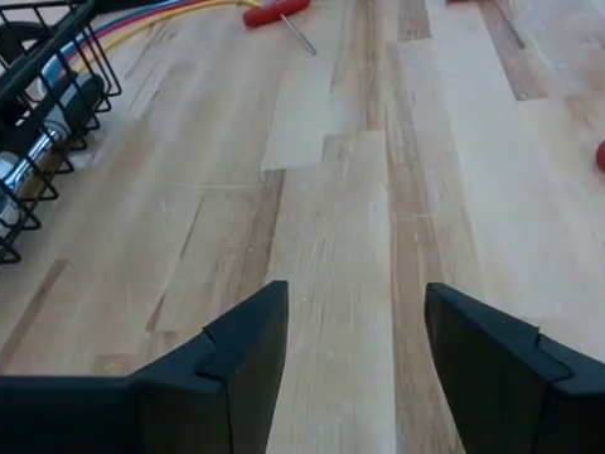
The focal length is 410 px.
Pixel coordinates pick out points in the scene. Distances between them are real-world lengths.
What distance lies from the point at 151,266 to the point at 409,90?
225 millimetres

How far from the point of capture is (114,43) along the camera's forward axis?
1.676 feet

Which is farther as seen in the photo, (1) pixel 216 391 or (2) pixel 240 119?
(2) pixel 240 119

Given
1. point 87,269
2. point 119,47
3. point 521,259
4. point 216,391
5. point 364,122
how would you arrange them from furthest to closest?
point 119,47
point 364,122
point 87,269
point 521,259
point 216,391

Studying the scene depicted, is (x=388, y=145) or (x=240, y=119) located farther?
(x=240, y=119)

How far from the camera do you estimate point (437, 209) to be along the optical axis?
0.230 metres

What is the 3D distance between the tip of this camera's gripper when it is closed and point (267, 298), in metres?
0.028

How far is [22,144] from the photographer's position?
314 millimetres

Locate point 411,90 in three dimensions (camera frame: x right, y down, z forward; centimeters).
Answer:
(8.4, -10.5, 31.1)

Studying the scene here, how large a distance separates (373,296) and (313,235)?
55 mm

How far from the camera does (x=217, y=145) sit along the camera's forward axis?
0.321m

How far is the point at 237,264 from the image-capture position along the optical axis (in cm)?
23.8

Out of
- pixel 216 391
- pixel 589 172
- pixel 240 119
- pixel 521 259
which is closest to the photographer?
pixel 216 391

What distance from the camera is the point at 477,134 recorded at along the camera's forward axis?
263 mm

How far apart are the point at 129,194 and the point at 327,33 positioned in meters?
0.247

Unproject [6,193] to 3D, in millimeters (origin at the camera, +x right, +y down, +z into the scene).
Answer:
(-195, -22, 275)

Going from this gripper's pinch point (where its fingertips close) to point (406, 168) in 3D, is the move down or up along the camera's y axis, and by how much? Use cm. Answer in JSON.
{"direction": "up", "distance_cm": 5.7}

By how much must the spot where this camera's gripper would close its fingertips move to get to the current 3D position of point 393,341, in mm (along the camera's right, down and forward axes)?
(27, 33, 77)

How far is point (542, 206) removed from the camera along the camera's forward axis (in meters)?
0.215

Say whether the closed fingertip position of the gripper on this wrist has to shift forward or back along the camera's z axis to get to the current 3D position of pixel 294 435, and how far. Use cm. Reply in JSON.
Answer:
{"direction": "forward", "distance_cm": 6.1}

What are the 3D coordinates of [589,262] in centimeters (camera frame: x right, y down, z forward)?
(13.7, 1.7, 18.8)

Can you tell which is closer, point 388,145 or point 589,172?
point 589,172

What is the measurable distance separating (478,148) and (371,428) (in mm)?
180

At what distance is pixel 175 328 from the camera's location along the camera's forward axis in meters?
0.219

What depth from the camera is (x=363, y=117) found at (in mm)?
302
